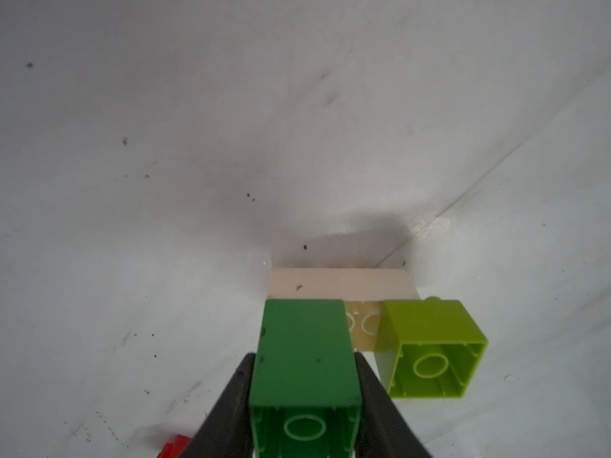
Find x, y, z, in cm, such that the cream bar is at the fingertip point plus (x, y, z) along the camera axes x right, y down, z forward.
(1.5, -2.5, 1.9)

